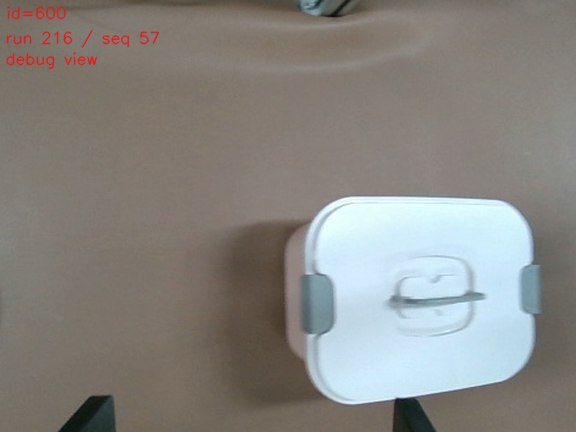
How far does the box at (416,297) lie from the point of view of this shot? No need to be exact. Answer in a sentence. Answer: In camera coordinates, the box at (416,297) has a depth of 56 cm.
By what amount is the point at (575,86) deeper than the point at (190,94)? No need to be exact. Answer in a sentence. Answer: Depth-wise, the point at (575,86) exceeds the point at (190,94) by 24 cm.
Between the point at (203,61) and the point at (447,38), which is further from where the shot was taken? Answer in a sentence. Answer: Of the point at (447,38) and the point at (203,61), the camera is farther from the point at (447,38).
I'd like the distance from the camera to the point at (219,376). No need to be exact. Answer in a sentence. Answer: The distance from the camera to the point at (219,376) is 62 cm.
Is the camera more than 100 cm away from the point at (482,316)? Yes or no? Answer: no
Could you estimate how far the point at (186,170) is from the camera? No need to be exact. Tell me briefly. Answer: The point at (186,170) is at a depth of 63 cm.
